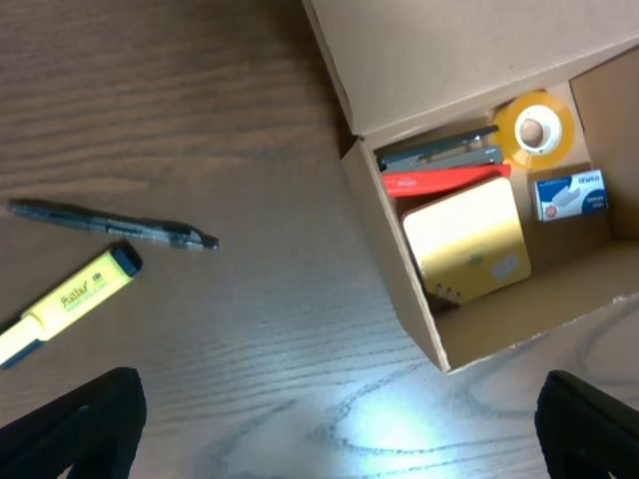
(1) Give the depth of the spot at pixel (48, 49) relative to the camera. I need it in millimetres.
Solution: 303 mm
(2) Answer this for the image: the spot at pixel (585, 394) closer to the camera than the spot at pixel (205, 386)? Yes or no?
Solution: yes
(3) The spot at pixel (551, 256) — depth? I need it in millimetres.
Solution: 326 mm
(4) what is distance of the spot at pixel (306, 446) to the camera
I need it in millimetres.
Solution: 332 mm
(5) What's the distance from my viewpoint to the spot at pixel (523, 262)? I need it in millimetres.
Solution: 310 mm
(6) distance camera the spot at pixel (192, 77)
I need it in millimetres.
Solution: 309 mm
